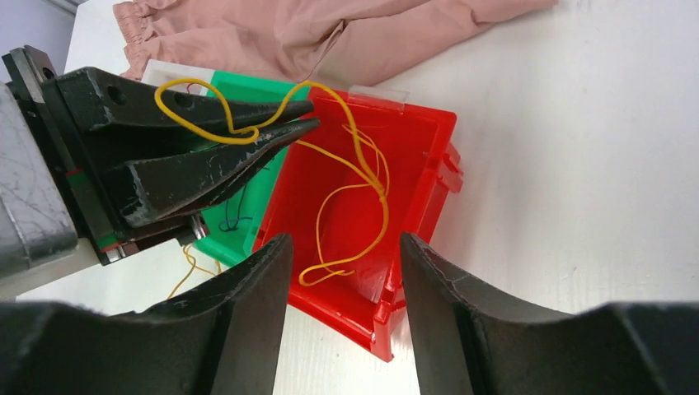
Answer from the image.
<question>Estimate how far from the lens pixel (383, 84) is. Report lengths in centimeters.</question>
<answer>34.1 cm.</answer>
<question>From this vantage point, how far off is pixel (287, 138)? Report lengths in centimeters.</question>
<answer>19.6 cm.</answer>
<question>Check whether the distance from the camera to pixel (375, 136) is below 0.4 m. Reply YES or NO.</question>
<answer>YES.</answer>
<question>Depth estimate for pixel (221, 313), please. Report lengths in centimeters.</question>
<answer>6.9 cm.</answer>
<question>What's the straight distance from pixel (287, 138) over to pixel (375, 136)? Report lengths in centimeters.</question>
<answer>11.7 cm.</answer>
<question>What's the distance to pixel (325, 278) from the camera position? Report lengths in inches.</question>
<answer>12.7 in.</answer>
